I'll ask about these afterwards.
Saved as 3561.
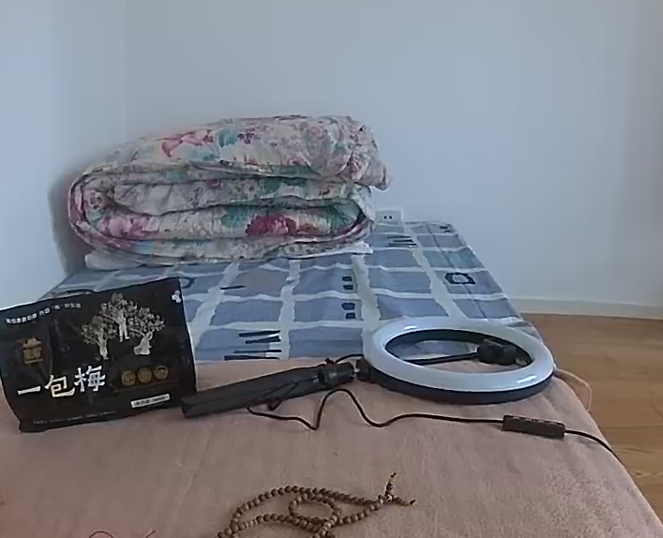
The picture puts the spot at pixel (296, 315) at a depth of 0.99 meters.
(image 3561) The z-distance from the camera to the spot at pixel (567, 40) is 1.64 meters.
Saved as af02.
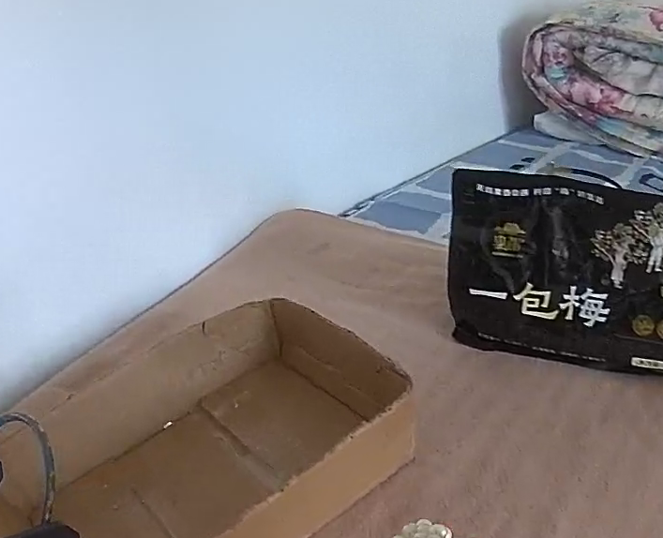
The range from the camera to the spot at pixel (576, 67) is 1.01 meters.
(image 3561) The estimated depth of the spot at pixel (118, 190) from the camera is 1.29 meters.
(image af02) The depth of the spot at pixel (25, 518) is 0.34 meters.
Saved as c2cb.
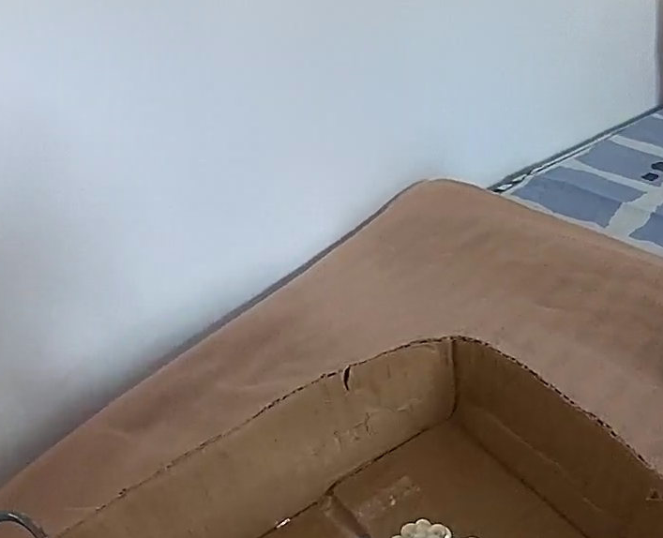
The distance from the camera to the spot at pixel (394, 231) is 0.49 meters.
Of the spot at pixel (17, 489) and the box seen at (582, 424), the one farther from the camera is the spot at pixel (17, 489).
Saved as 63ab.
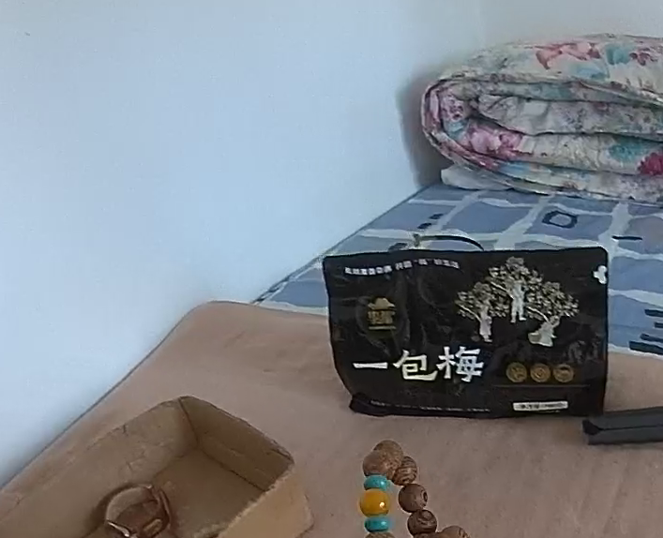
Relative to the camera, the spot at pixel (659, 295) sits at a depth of 0.66 meters.
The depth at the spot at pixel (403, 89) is 1.18 meters.
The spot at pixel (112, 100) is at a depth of 0.64 meters.
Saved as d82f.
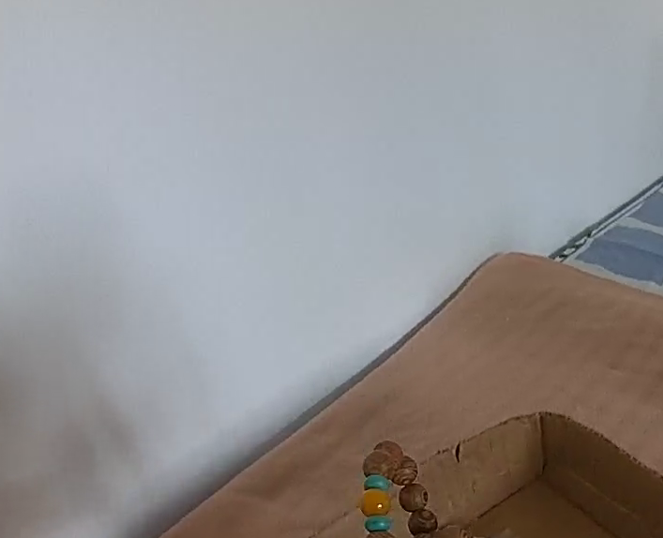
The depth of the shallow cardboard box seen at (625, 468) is 0.27 meters.
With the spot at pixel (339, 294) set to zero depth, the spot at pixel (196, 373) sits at -0.07 meters.
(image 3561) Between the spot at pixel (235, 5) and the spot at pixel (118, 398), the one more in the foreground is the spot at pixel (118, 398).
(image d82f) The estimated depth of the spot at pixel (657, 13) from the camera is 0.73 meters.
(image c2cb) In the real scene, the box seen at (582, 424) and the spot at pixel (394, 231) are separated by 0.29 meters, point to point.
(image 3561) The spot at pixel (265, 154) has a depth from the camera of 1.27 meters.
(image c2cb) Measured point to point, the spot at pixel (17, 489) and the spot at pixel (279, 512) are 0.18 meters apart.
